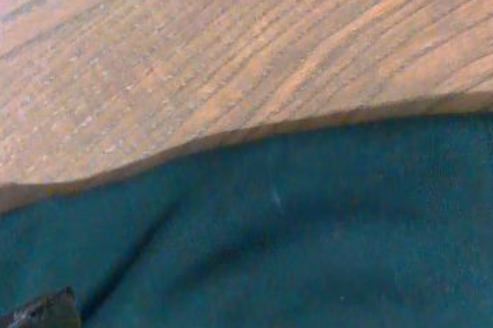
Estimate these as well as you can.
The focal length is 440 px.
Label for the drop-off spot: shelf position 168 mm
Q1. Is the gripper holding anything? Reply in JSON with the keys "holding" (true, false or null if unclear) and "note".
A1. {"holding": null, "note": "Only a small dark piece shows at the lower left edge, and no held object can be made out."}

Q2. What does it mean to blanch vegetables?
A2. Boil them briefly, then cool them in ice water.

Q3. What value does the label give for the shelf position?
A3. 168 mm

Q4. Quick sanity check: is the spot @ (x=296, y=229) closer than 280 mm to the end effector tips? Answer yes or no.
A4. yes

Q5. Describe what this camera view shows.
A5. A brown wooden surface with visible diagonal grain and a curved edge fills the upper part of the view. Below it is a dark teal fabric-like surface with soft folds or shadows. A small dark object pokes in at the bottom left corner.

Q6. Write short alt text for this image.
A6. Curved edge of a wood-grain surface above dark teal material.

